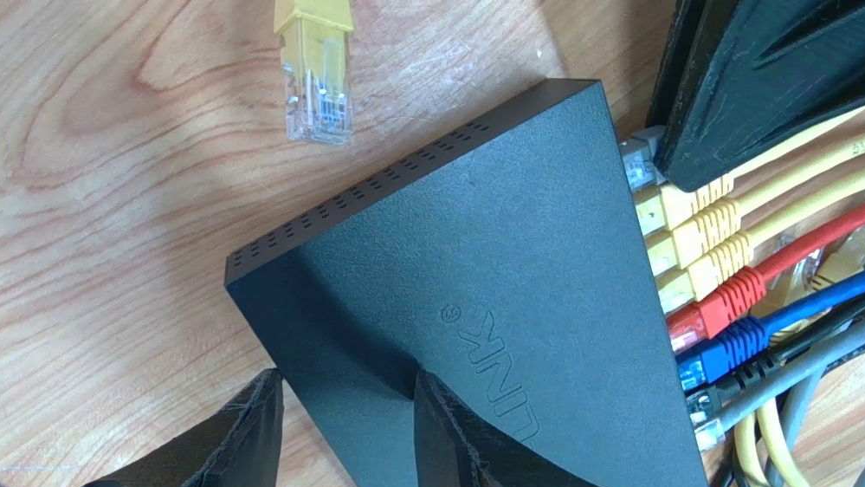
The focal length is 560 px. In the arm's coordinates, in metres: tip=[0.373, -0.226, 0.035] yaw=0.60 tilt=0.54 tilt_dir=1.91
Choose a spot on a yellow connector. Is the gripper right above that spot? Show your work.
Yellow connector: pixel (310, 115)
Spot straight below the gripper: (347, 389)
Gap right in the image ~ -0.008 m
Gap up in the image ~ 0.068 m
Image right, in the arm's axes = (cos(yaw), sin(yaw)) = (cos(0.60), sin(0.60)) = (0.825, 0.565)
Image up, in the arm's axes = (-sin(yaw), cos(yaw)) = (-0.565, 0.825)
Move = gap right * image right + gap up * image up = -0.008 * (0.825, 0.565) + 0.068 * (-0.565, 0.825) = (-0.045, 0.052) m
New position = tip + move = (0.373, -0.226) + (-0.045, 0.052) = (0.328, -0.174) m
Distance to move = sqrt((-0.045)**2 + 0.052**2) = 0.069 m
Lined up (within 0.02 m)? 0.069 >= 0.02, so no
